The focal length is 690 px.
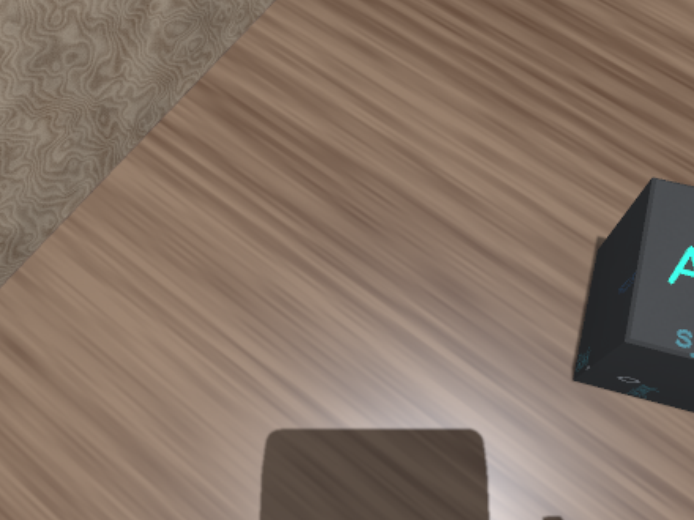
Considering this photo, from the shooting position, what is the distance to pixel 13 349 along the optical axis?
207 mm

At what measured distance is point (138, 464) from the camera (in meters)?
0.193

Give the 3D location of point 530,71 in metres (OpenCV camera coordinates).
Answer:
(0.060, -0.062, 0.225)

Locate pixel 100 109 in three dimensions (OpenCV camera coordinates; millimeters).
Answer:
(-184, -112, 525)

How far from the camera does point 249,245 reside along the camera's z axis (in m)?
0.212

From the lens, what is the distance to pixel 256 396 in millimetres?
196

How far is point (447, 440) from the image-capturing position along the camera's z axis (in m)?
0.188

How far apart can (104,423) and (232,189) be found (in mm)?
78

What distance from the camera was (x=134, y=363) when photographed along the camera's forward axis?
20.2cm

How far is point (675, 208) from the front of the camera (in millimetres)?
152

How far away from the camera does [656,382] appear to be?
166mm

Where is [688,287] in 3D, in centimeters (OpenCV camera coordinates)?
(7.4, 0.6, 14.6)

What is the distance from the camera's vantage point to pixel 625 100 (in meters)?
0.218
